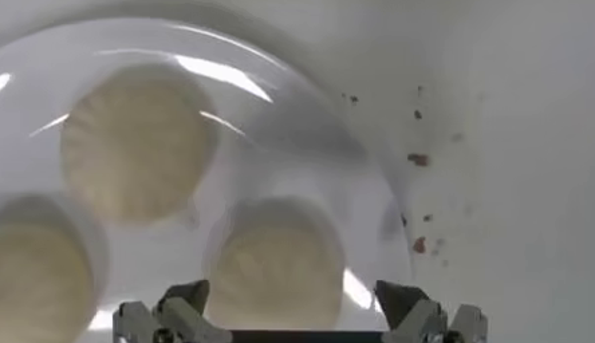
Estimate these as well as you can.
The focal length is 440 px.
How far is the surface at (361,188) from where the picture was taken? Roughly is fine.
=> Looks like 0.26 metres.
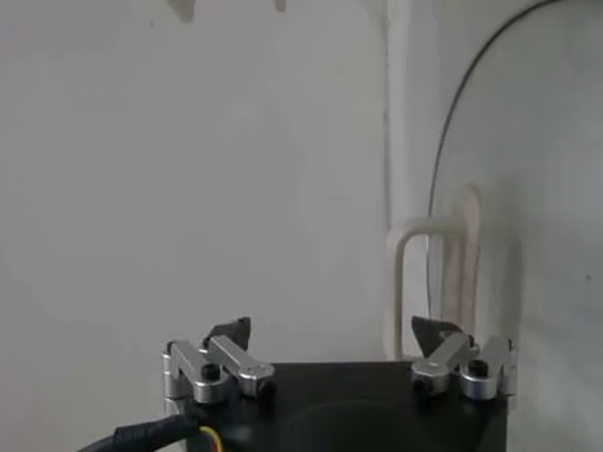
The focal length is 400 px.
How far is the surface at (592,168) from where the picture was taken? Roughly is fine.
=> Looks like 0.16 metres.
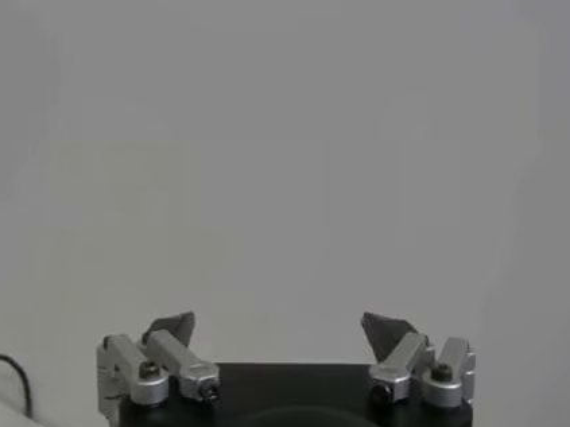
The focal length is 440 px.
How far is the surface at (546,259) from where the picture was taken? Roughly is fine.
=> Looks like 0.34 metres.
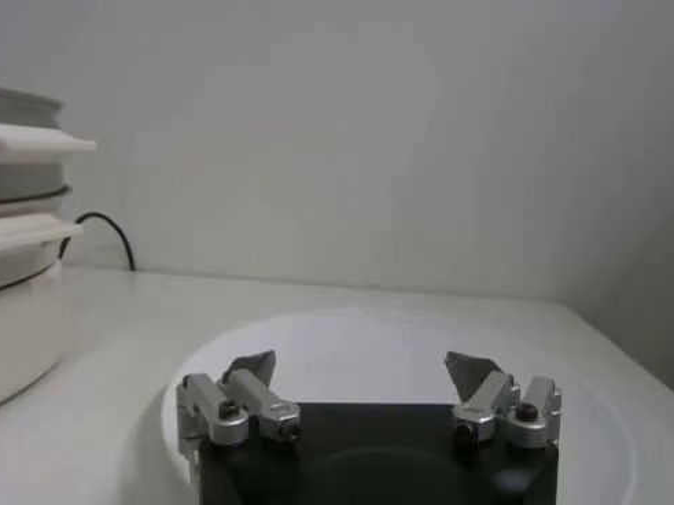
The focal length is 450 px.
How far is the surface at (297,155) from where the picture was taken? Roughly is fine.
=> Looks like 0.62 metres.
